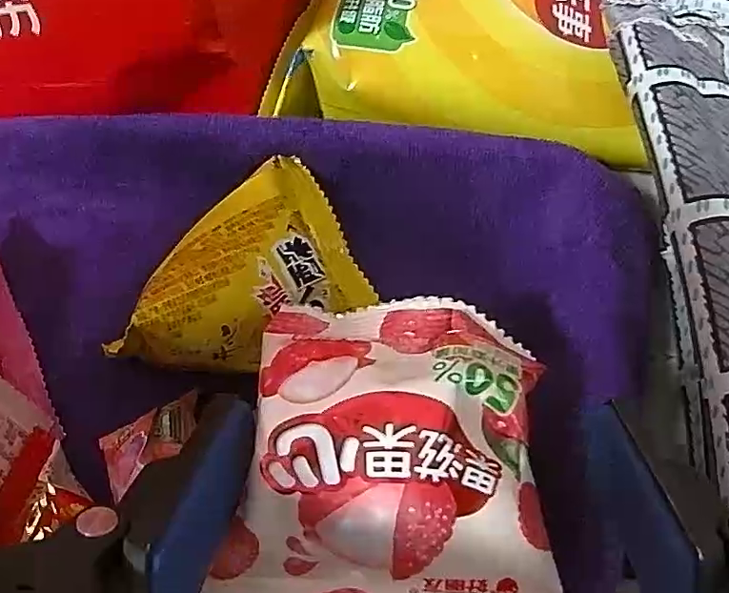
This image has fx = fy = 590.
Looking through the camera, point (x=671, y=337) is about 168 mm away.
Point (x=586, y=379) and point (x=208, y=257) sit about 104 mm from each other.
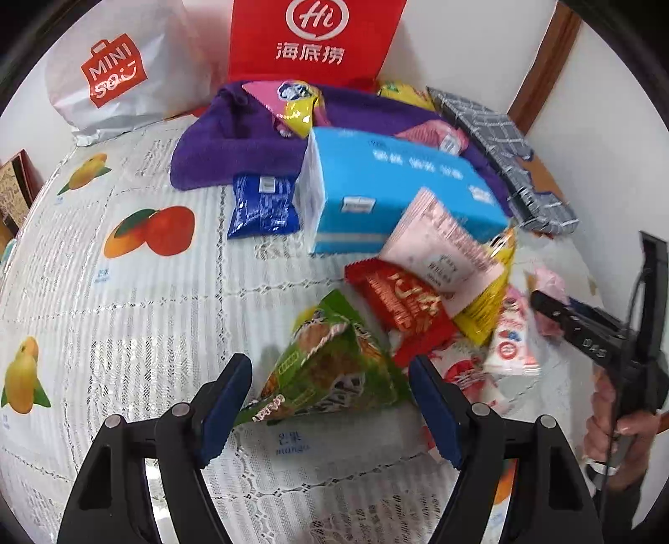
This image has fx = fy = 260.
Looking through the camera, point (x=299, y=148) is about 186 mm away.
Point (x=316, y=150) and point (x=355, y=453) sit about 181 mm from each other.
